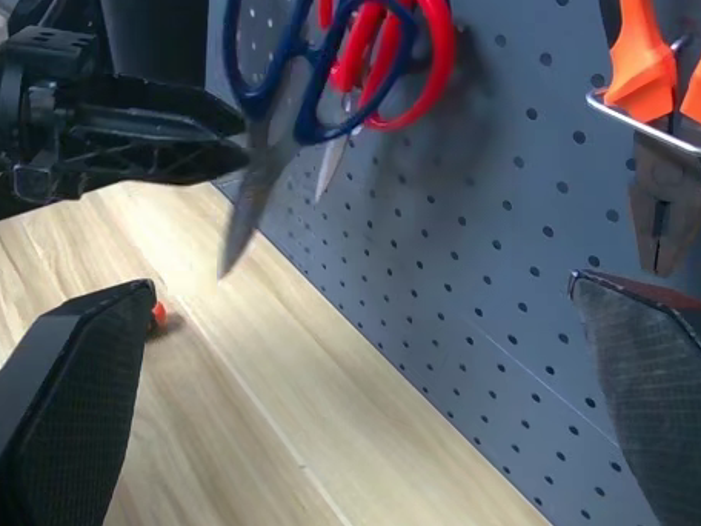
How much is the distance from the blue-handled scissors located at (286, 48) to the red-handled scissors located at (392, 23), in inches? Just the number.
1.9
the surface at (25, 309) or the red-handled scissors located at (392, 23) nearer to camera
red-handled scissors located at (392, 23)
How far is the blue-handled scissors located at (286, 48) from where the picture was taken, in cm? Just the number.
27.0
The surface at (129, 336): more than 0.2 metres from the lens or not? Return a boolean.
False
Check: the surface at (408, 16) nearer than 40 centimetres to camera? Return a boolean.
True
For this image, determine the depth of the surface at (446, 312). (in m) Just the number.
0.360
